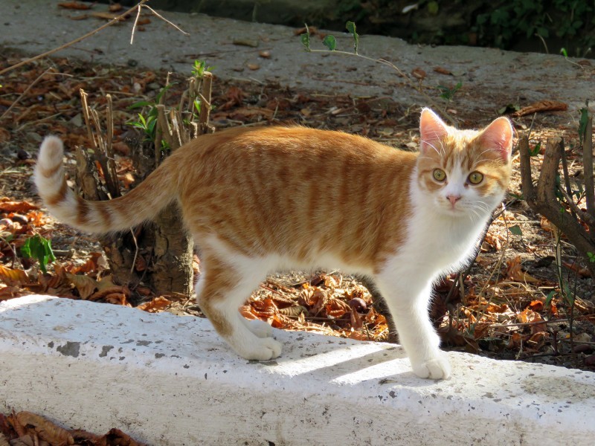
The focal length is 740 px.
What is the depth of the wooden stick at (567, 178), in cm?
324.8
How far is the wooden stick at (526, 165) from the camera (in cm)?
298.0
